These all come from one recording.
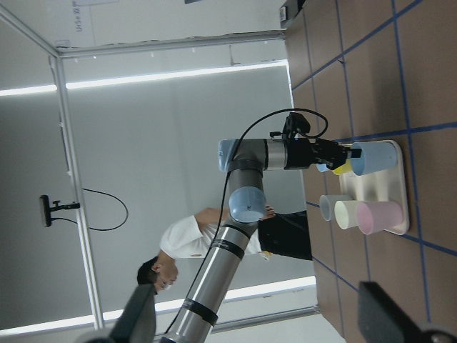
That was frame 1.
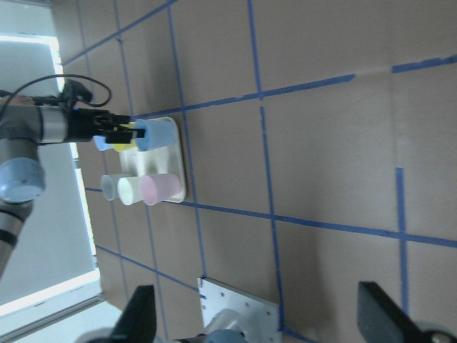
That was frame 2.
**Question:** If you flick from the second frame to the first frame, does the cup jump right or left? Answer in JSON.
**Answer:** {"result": "right"}

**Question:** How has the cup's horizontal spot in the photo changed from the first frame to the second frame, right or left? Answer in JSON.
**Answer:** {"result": "left"}

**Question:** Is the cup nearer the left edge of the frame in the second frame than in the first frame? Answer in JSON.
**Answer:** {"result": "yes"}

